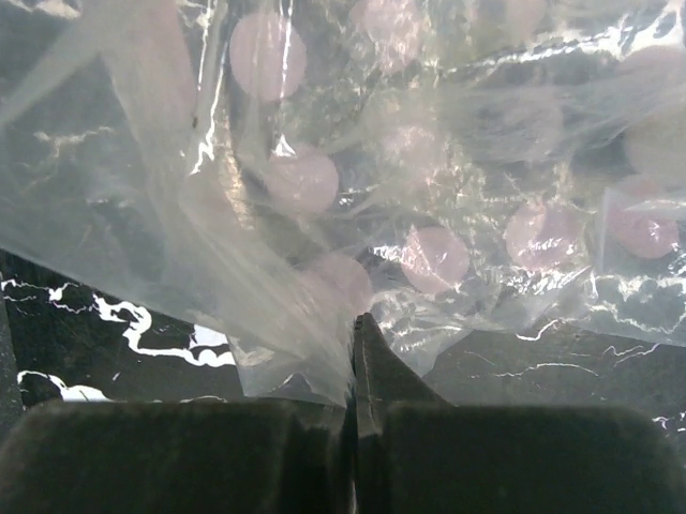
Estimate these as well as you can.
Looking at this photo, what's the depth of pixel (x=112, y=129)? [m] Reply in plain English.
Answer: Pixel (x=112, y=129) lies at roughly 0.175 m from the camera.
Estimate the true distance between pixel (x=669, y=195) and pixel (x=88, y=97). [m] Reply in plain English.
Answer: Going straight from pixel (x=669, y=195) to pixel (x=88, y=97) covers 0.217 m.
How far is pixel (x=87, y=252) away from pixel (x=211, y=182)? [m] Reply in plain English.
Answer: Measured in 3D, the distance from pixel (x=87, y=252) to pixel (x=211, y=182) is 0.058 m.
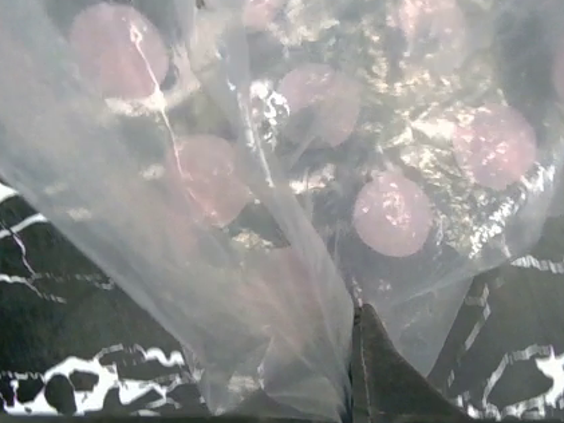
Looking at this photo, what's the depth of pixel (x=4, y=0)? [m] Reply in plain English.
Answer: Pixel (x=4, y=0) lies at roughly 0.191 m from the camera.
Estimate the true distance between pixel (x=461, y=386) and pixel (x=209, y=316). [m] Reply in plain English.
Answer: Going straight from pixel (x=461, y=386) to pixel (x=209, y=316) covers 0.094 m.
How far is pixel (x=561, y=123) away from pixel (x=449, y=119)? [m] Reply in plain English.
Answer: Measured in 3D, the distance from pixel (x=561, y=123) to pixel (x=449, y=119) is 0.037 m.
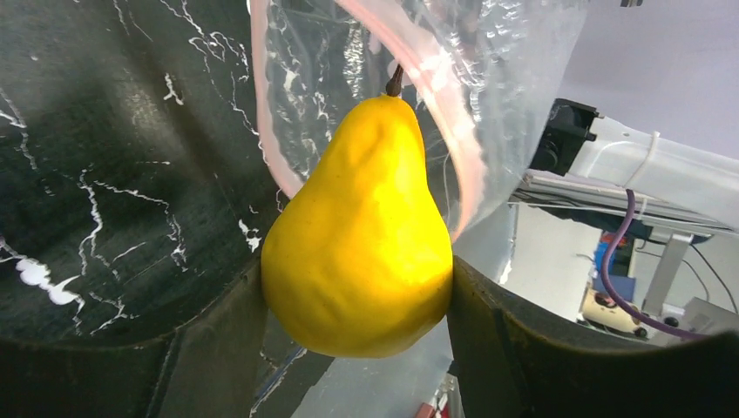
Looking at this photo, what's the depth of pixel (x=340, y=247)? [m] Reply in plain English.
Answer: Pixel (x=340, y=247) lies at roughly 0.113 m from the camera.
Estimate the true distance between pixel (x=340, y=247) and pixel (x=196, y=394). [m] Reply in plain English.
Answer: Going straight from pixel (x=340, y=247) to pixel (x=196, y=394) covers 0.053 m.
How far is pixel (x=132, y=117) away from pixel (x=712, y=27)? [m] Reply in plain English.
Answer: Measured in 3D, the distance from pixel (x=132, y=117) to pixel (x=712, y=27) is 0.746 m.
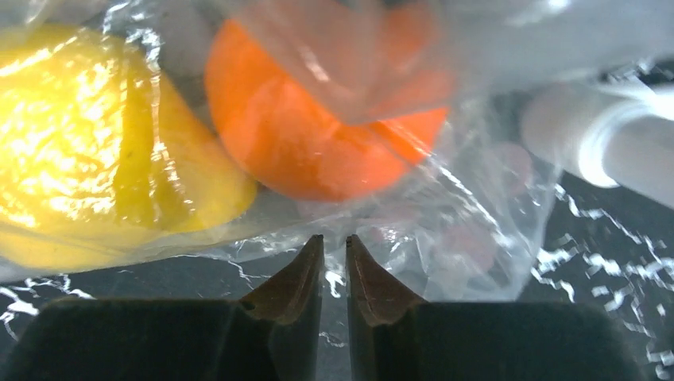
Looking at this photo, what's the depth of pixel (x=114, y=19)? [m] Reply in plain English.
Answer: Pixel (x=114, y=19) lies at roughly 0.126 m from the camera.
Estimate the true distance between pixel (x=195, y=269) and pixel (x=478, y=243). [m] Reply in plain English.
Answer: Going straight from pixel (x=195, y=269) to pixel (x=478, y=243) covers 0.155 m.
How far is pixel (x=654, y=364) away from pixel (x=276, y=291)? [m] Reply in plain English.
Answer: Measured in 3D, the distance from pixel (x=654, y=364) to pixel (x=276, y=291) is 0.368 m.
